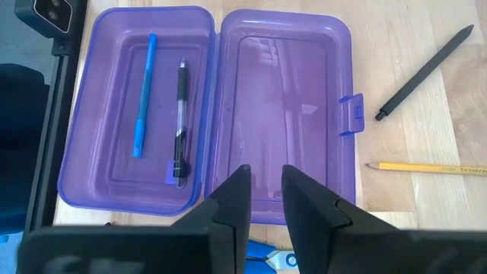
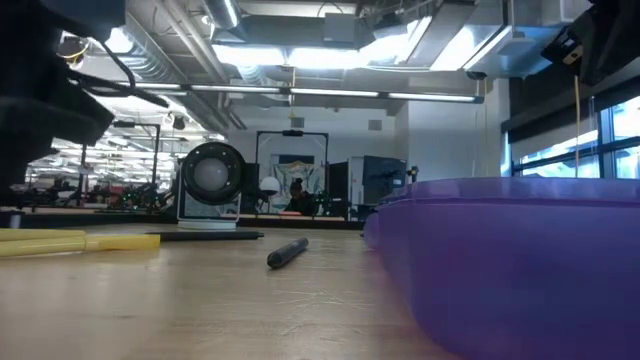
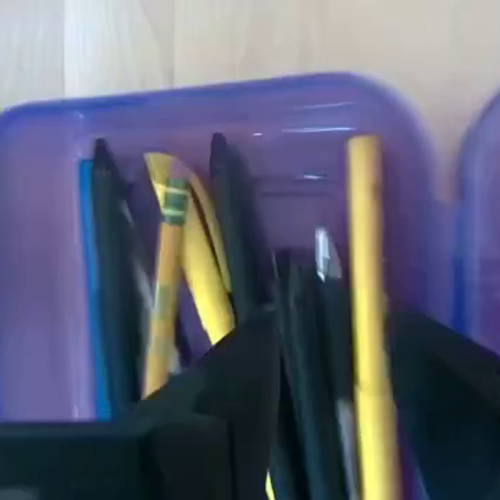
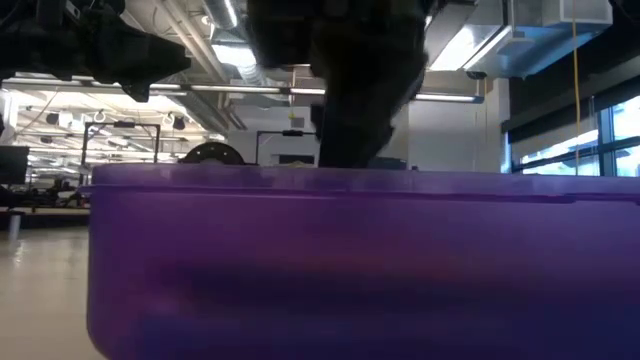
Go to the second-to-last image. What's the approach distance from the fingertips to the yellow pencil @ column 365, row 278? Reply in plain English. About 2.3 centimeters, forward only.
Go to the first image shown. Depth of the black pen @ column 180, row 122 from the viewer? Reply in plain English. I'd estimate 26.7 centimeters.
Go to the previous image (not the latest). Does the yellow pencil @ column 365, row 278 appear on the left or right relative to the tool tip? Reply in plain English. Right, that's it.
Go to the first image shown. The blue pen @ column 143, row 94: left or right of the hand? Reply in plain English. It's left for the blue pen @ column 143, row 94.
